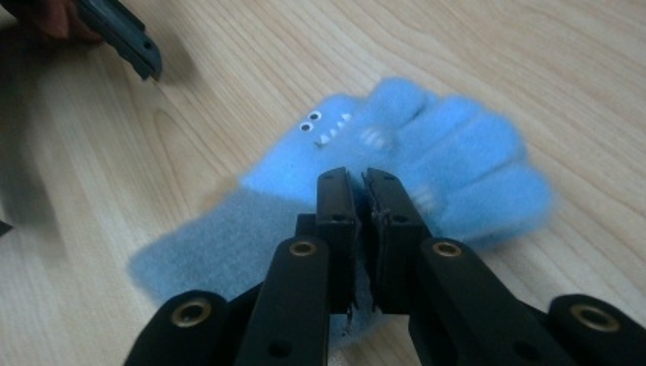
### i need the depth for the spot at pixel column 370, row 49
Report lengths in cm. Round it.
17

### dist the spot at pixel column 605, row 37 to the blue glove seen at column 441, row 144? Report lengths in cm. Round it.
12

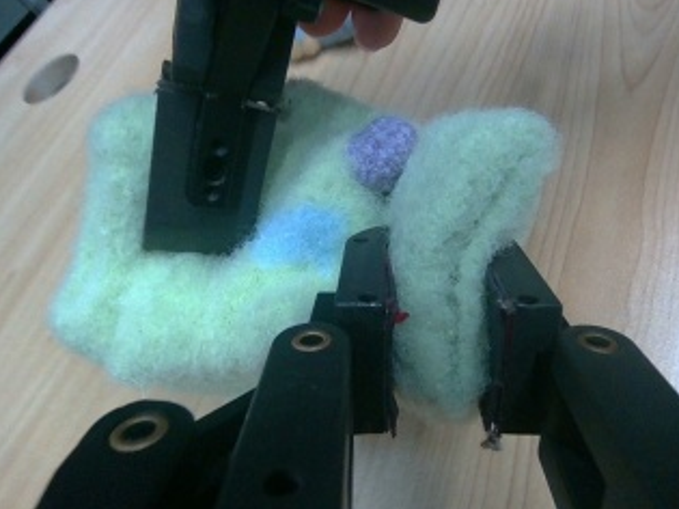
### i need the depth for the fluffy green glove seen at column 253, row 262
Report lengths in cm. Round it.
11

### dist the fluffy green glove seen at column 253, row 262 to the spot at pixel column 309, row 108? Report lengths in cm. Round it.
4

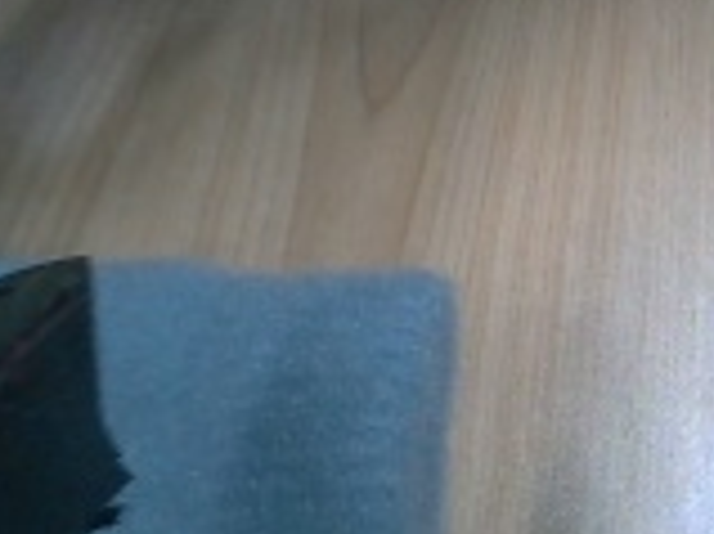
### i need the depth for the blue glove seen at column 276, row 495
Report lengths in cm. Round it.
13

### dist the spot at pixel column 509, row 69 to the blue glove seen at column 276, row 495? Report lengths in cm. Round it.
10

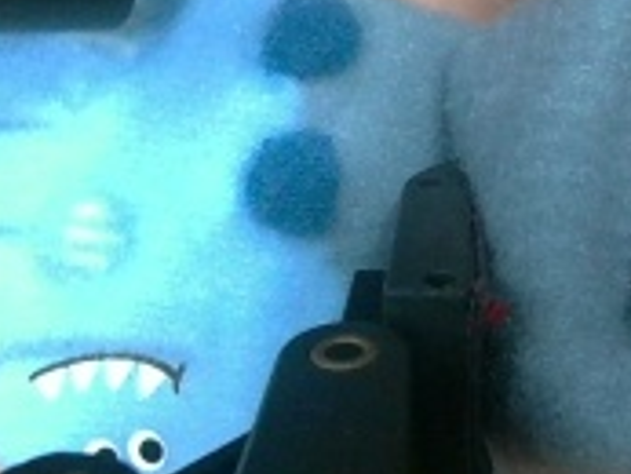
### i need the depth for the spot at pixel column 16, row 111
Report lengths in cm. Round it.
13

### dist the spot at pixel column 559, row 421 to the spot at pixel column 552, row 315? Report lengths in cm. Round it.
1

